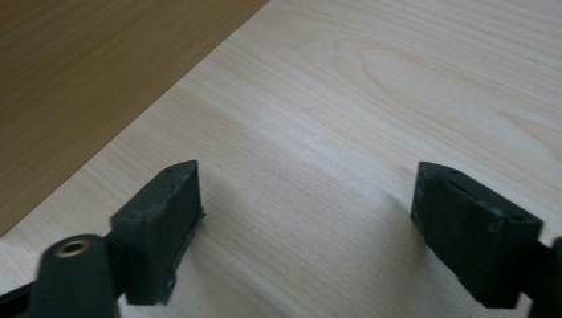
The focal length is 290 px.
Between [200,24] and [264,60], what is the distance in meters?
0.03

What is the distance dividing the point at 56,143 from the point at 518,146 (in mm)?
177

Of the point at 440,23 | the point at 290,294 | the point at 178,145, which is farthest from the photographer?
the point at 440,23

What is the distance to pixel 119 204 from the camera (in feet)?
0.35

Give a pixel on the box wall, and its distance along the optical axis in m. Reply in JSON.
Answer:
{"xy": [86, 65], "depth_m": 0.095}

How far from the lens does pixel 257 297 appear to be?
91mm

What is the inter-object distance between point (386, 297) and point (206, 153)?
0.08 meters

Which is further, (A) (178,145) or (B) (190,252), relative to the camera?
(A) (178,145)

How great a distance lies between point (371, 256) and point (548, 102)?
0.363 feet

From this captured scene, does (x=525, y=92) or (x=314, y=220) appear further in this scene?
(x=525, y=92)

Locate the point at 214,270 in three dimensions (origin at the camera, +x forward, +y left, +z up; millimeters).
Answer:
(95, 22, -37)

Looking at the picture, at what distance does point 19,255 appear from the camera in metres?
0.10

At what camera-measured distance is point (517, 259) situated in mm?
60

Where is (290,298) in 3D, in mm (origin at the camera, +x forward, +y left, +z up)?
(91, -4, -44)

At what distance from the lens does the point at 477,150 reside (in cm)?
11.7

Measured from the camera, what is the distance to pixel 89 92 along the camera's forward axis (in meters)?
0.10

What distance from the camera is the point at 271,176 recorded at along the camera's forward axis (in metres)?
0.11

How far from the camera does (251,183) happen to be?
110 millimetres
